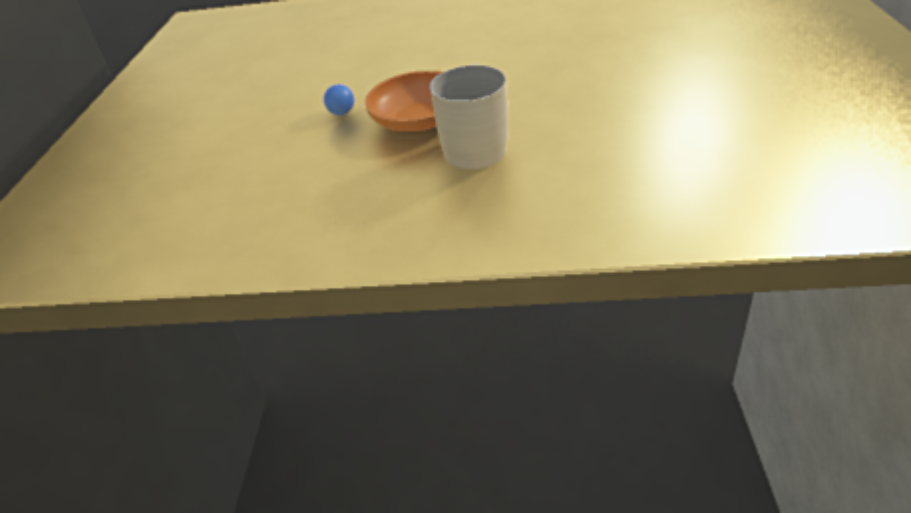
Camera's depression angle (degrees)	42°
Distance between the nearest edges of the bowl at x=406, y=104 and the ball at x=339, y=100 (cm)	1.8 centimetres
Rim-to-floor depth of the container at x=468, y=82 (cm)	5.8 centimetres
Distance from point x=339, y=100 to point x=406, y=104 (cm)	6.3 centimetres
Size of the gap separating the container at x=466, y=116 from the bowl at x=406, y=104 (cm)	0.8 centimetres
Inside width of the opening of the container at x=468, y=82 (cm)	5.7 centimetres
